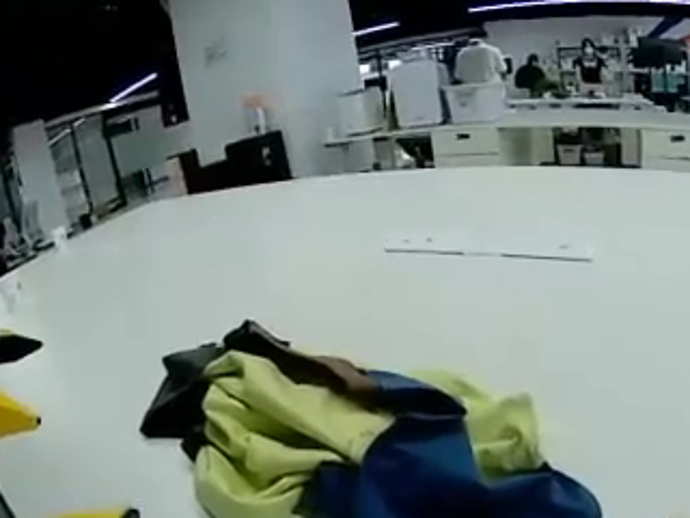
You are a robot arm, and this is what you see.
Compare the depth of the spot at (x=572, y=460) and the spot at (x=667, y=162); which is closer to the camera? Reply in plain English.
Of the spot at (x=572, y=460) and the spot at (x=667, y=162), the shallower in depth is the spot at (x=572, y=460).
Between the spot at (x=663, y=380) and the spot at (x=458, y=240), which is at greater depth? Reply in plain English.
Of the two, the spot at (x=663, y=380) and the spot at (x=458, y=240), the farther is the spot at (x=458, y=240).
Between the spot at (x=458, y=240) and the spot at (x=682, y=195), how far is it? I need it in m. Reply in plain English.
Between the spot at (x=682, y=195) and the spot at (x=458, y=240), the distance is 0.457 m.
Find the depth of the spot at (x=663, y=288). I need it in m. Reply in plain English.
The picture puts the spot at (x=663, y=288) at a depth of 0.397 m.
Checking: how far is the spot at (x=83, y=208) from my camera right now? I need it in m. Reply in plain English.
From the look of it, the spot at (x=83, y=208) is 5.538 m from the camera.
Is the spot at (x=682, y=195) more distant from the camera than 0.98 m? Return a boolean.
False
